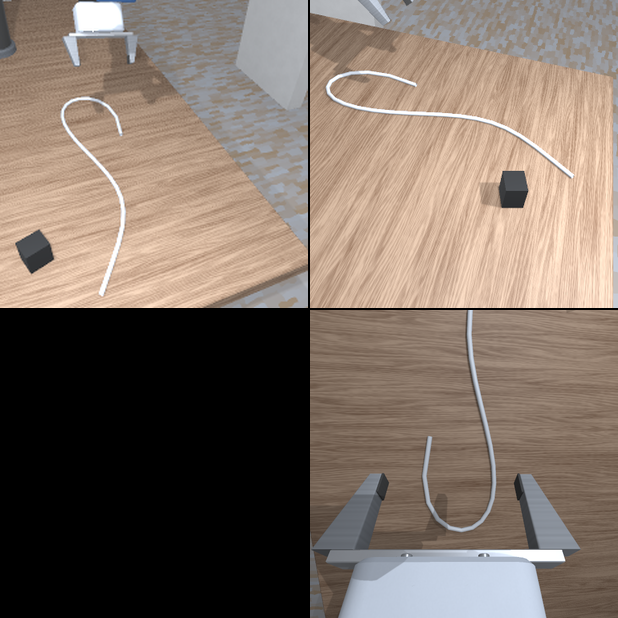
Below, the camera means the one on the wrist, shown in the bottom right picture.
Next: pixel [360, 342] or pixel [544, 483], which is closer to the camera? pixel [360, 342]
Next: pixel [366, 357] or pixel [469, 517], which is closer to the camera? pixel [366, 357]
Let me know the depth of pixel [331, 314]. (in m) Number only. 0.226
